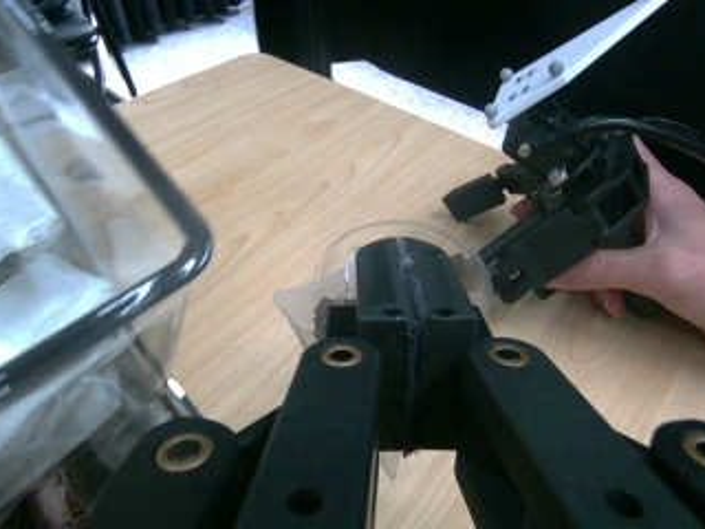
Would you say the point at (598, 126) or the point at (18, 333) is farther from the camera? The point at (598, 126)
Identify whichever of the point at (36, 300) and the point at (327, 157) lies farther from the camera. The point at (327, 157)
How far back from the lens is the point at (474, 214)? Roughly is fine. 342 mm
